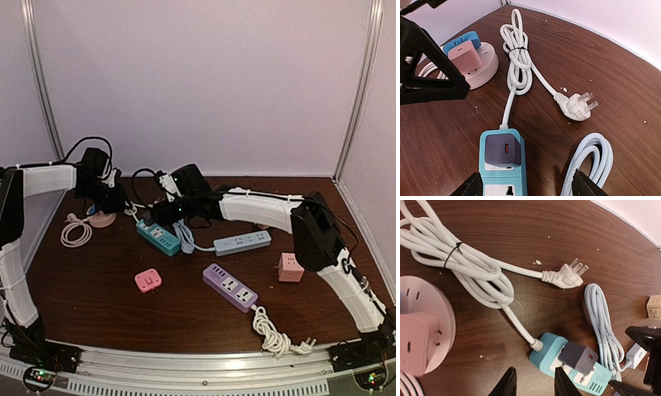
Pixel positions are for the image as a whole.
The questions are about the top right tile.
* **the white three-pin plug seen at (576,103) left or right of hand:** right
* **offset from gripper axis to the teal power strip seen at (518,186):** left 0.9 cm; down 4.5 cm
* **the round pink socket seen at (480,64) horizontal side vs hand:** left
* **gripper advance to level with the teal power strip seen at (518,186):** 2.5 cm
